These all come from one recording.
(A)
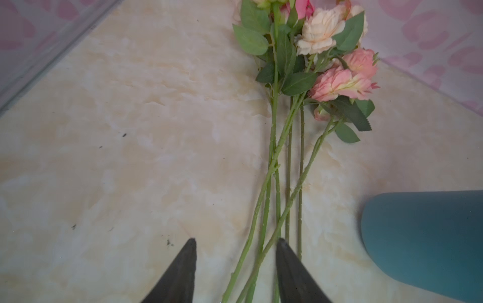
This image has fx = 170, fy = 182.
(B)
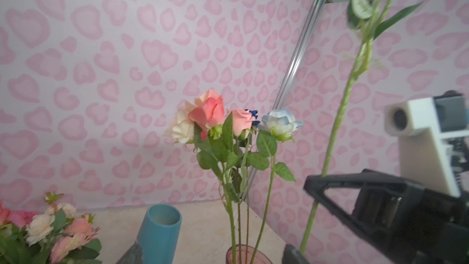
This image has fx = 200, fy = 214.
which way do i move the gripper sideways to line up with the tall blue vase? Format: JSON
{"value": "left"}
